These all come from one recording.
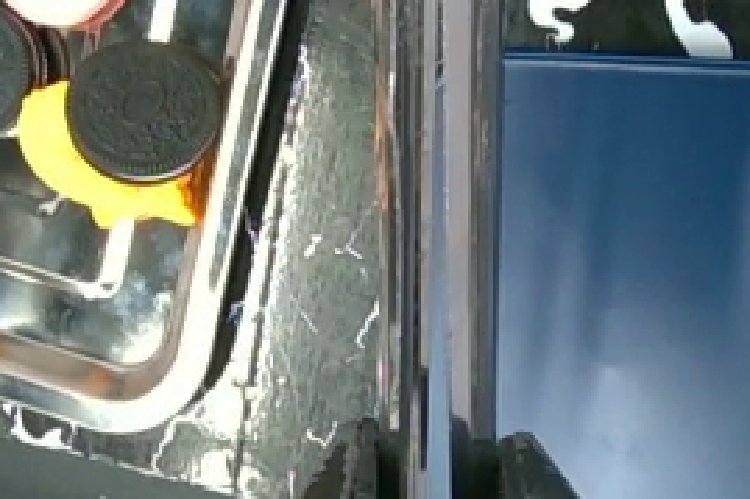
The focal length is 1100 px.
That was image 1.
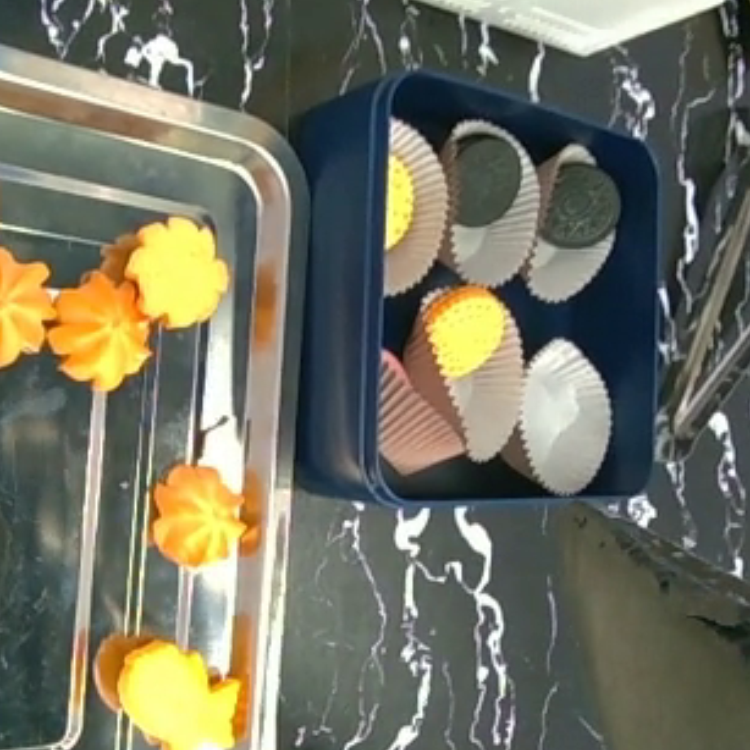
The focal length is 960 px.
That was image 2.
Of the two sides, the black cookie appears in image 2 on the right.
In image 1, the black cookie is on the left.
